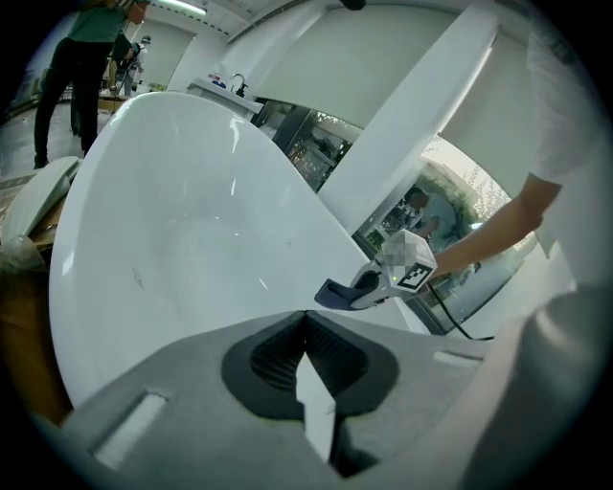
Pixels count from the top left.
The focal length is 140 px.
Q: Which is closer to the camera if you compare the cloth @ (x=333, y=292) and the bathtub @ (x=192, y=239)? Answer in JSON.
A: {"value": "cloth"}
Q: How far off is the point at (x=335, y=134) from whoever took this picture (inches)? Answer in JSON.
A: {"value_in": 40.7}
Q: Depth to the point at (x=371, y=330), please. In inches, please. Answer in JSON.
A: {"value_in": 2.8}
